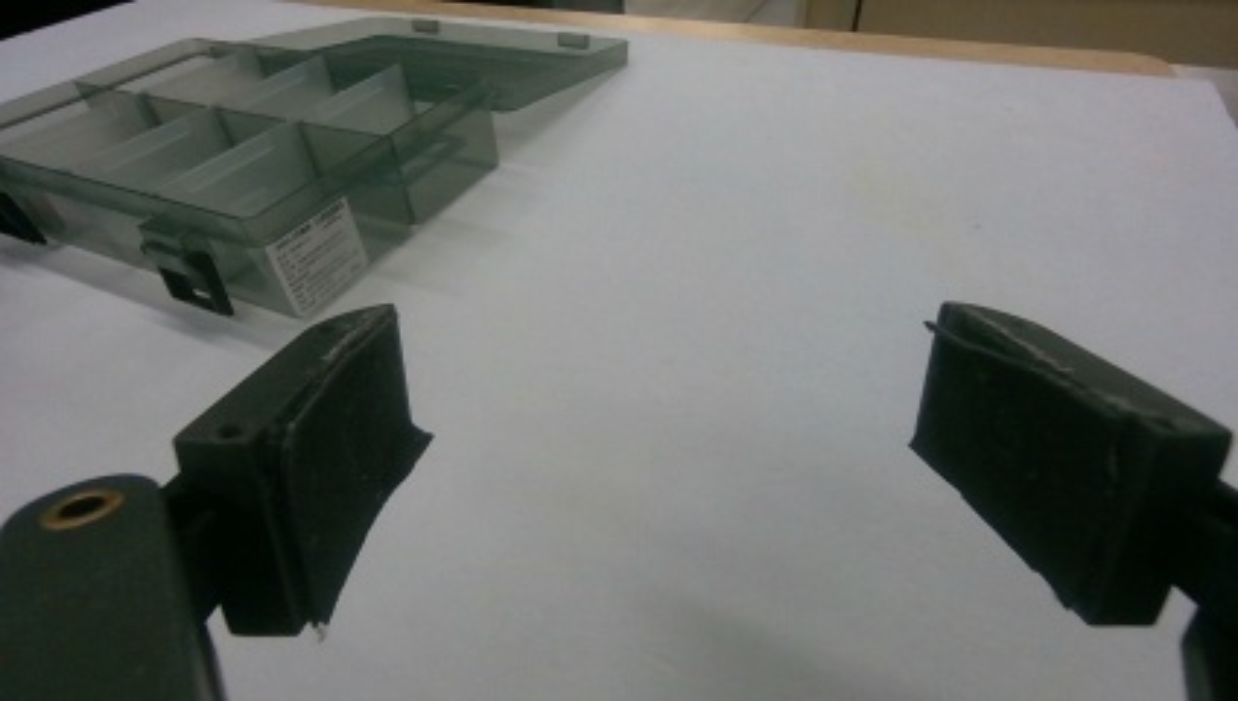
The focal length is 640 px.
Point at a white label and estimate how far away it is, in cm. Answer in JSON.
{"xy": [316, 255], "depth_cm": 21.2}
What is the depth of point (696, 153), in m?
0.297
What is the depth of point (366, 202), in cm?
22.8
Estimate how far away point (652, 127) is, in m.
0.321
